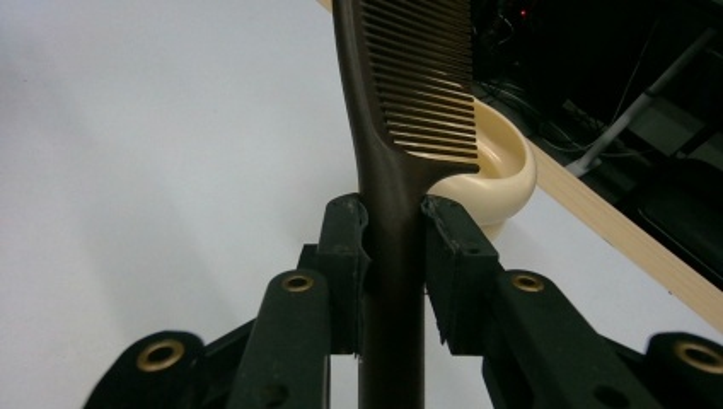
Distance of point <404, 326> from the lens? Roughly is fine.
Approx. 4 inches.

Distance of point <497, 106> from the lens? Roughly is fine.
Approx. 71 inches.

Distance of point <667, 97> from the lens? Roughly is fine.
Approx. 50 inches.

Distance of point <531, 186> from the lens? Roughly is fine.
Approx. 8 inches.

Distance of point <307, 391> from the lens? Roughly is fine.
Approx. 2 inches.

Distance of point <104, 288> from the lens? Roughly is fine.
Approx. 8 inches.

